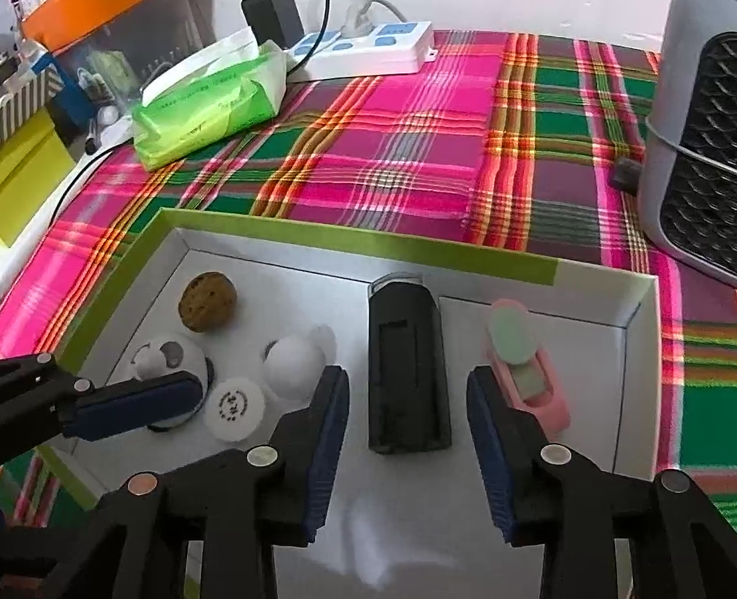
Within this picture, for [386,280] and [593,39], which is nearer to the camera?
[386,280]

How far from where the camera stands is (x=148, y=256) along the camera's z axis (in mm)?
203

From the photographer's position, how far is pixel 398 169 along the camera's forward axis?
0.745 feet

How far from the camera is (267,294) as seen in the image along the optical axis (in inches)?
7.69

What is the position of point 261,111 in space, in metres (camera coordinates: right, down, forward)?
(-0.083, -0.140, 0.278)

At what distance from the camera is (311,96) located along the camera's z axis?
12.47 inches

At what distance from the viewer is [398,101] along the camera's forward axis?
0.28 metres

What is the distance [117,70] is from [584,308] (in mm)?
571

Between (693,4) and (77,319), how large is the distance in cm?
36.3

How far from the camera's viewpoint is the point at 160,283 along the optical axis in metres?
0.21

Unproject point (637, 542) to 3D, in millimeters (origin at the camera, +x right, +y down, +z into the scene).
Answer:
(54, 52, 59)

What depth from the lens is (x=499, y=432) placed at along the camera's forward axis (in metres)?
0.09

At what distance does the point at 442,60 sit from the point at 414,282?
26.5 cm

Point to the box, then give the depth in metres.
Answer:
[639, 322], 0.124 metres

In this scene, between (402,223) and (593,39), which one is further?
(593,39)

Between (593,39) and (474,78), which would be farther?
(593,39)

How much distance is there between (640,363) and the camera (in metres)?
0.12

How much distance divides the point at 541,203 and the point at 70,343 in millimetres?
251
